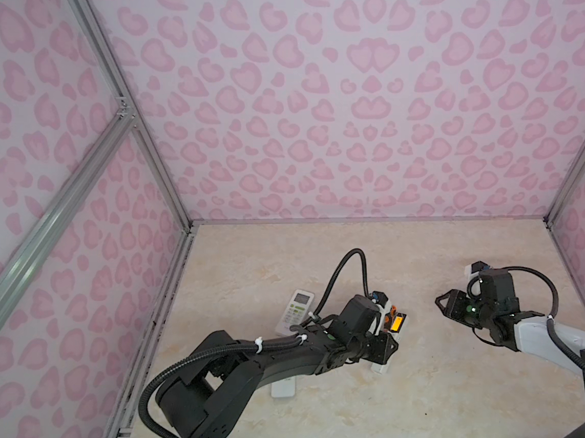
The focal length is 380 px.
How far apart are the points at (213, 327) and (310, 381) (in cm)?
29.6
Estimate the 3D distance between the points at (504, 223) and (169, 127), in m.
1.03
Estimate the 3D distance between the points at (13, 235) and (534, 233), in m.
1.29
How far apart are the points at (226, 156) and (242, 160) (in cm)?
4.6
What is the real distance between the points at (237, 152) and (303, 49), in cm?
33.4
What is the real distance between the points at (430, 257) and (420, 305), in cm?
17.5
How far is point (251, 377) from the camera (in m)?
0.47
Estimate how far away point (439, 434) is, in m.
0.82
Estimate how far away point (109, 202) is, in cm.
90.0
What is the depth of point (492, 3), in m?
0.81
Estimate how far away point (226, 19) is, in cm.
82.3
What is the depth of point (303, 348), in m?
0.61
